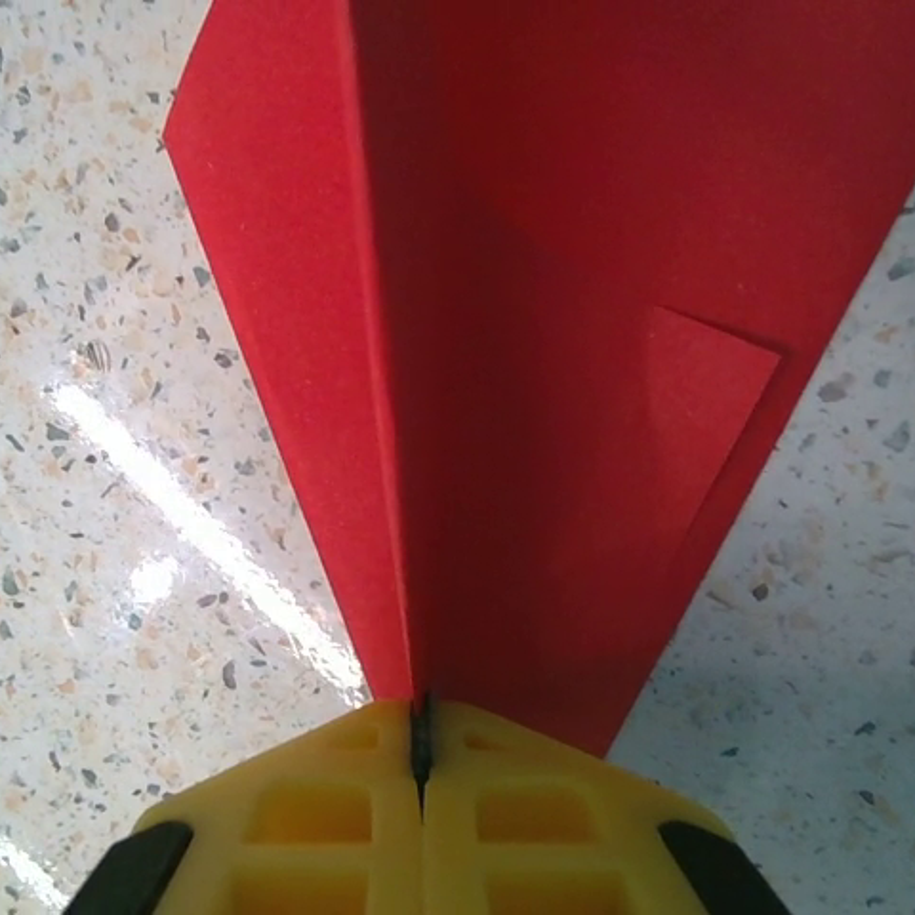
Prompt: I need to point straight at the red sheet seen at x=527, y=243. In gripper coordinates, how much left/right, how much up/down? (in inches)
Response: Move 0.5 in right and 2.2 in up.

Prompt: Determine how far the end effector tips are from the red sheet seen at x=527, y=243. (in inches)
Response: The gap is 2.6 in.

